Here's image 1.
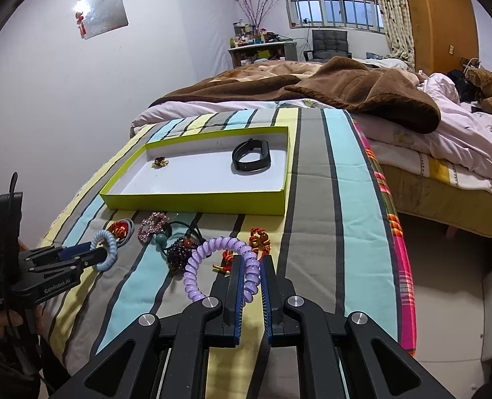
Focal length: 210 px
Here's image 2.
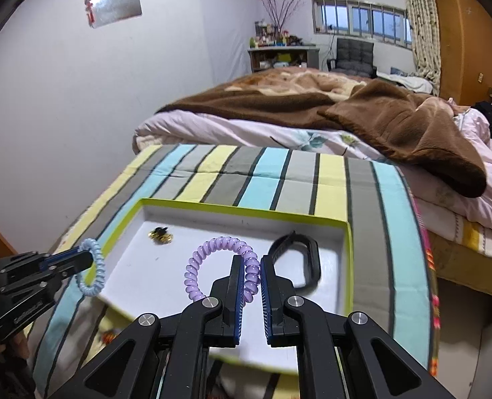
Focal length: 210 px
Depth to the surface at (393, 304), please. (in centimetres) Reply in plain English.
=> Depth: 14.8 centimeters.
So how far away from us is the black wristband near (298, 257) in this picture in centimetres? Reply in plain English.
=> 21.1 centimeters from the camera.
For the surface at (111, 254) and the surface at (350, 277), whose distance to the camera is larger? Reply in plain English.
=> The surface at (111, 254) is farther.
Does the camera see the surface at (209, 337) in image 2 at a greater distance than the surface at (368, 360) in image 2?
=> Yes.
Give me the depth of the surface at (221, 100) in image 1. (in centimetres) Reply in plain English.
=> Maybe 74.1 centimeters.
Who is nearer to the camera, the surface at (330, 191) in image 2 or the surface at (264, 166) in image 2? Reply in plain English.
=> The surface at (330, 191) in image 2 is nearer.
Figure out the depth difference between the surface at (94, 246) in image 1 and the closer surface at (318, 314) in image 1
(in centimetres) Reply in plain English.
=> Something like 15.2 centimeters.
